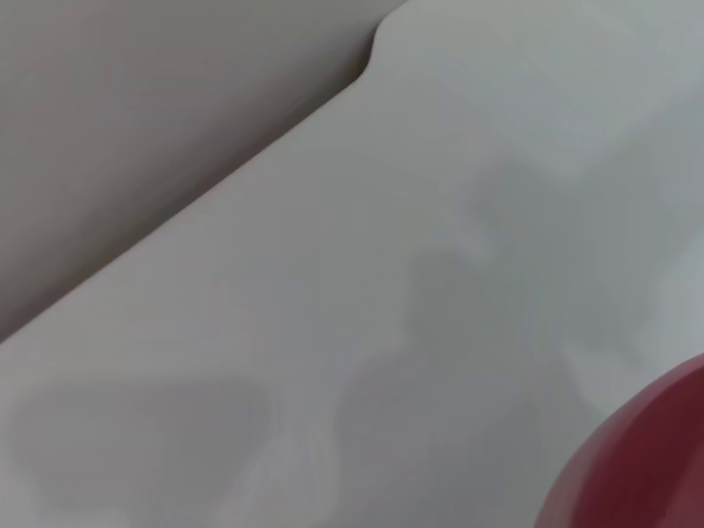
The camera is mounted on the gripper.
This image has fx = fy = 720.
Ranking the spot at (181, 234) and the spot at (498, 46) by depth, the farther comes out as the spot at (498, 46).
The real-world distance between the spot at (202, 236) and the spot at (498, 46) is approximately 223 millimetres.
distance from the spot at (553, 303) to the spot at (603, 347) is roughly 30 millimetres
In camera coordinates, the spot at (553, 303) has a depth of 355 millimetres.
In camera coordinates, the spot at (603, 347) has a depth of 344 millimetres.
